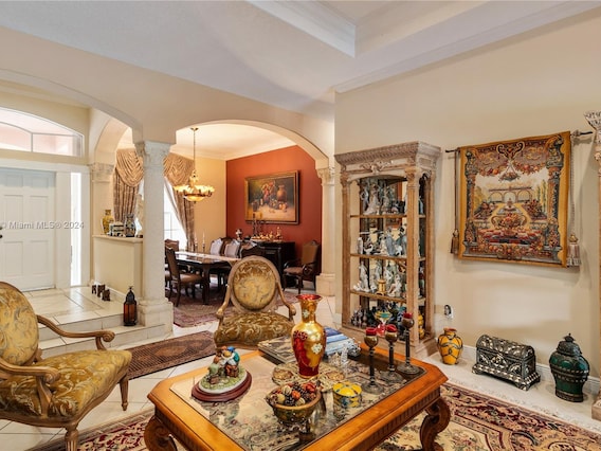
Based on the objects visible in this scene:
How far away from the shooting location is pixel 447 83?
3.58 meters

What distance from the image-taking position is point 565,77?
2.95 m

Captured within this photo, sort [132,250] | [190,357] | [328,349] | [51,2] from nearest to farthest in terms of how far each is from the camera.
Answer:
1. [328,349]
2. [51,2]
3. [190,357]
4. [132,250]

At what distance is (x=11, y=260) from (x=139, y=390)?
157 inches

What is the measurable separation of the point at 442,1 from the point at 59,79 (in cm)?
364

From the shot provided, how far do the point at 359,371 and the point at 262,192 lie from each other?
21.3ft

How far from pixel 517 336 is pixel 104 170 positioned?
615cm

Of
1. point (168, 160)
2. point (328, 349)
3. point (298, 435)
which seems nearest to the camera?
point (298, 435)

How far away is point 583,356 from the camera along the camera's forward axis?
2.88m

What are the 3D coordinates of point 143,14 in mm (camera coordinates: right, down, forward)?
(-1362, -1826, 2979)

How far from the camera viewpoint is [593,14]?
2825 millimetres

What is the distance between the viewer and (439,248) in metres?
3.69

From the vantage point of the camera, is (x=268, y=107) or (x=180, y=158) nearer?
(x=268, y=107)

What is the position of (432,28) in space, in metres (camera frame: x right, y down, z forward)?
(1.15, -1.73, 3.13)

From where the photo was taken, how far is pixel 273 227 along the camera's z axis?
820 cm

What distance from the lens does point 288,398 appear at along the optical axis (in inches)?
57.7

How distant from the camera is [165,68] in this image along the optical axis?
13.1 feet

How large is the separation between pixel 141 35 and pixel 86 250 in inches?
157

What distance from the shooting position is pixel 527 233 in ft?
10.2

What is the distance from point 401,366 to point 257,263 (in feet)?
5.98

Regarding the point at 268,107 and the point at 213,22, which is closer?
the point at 213,22

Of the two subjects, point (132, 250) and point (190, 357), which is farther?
point (132, 250)

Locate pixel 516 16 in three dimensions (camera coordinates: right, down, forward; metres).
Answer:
(1.80, -1.75, 3.00)
